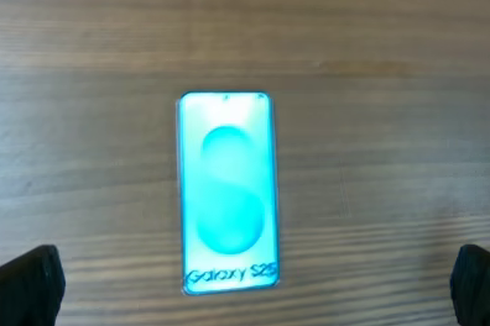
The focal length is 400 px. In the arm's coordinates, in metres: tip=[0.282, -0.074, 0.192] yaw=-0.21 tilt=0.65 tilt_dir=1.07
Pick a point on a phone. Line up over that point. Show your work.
Phone: at (225, 119)
Spot straight below the gripper: (198, 215)
Error right in the picture: about 0.018 m
Error up in the picture: about 0.070 m
Picture right, in the arm's axes = (cos(yaw), sin(yaw)) = (cos(-0.21), sin(-0.21)) = (0.978, -0.208)
Picture up, in the arm's axes = (-sin(yaw), cos(yaw)) = (0.208, 0.978)
Move = error right * picture right + error up * picture up = 0.018 * (0.978, -0.208) + 0.070 * (0.208, 0.978) = (0.032, 0.065) m
New position = tip + move = (0.282, -0.074) + (0.032, 0.065) = (0.314, -0.009) m
Distance to move = sqrt(0.032^2 + 0.065^2) = 0.072 m
Lined up before moving (within 0.02 m)? 0.072 >= 0.02, so no
